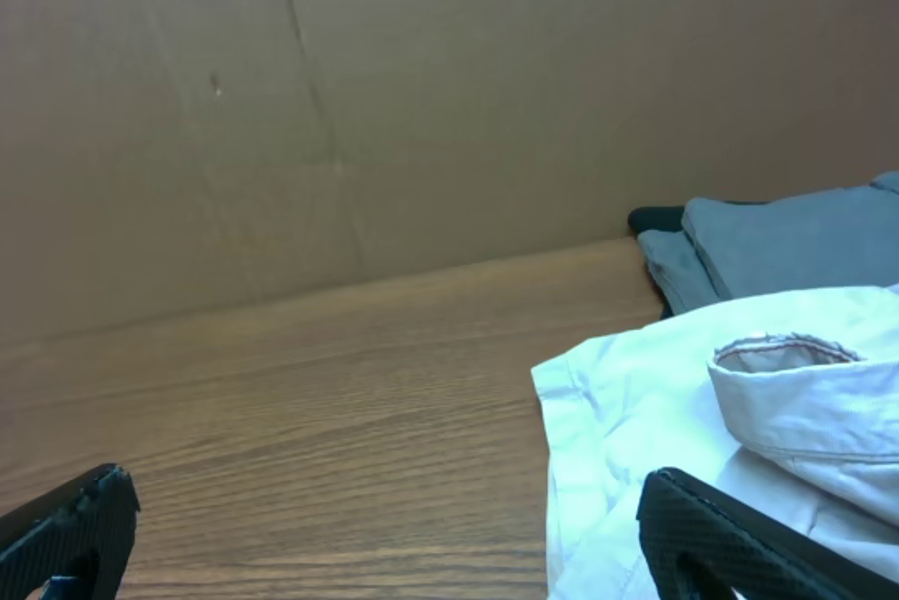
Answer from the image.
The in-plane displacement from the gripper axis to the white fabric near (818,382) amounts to 6.6 in to the right and 1.8 in down.
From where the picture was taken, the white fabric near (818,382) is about 8.2 in away.
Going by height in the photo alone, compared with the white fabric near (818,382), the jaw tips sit lower.
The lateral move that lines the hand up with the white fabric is 6.6 in to the right.
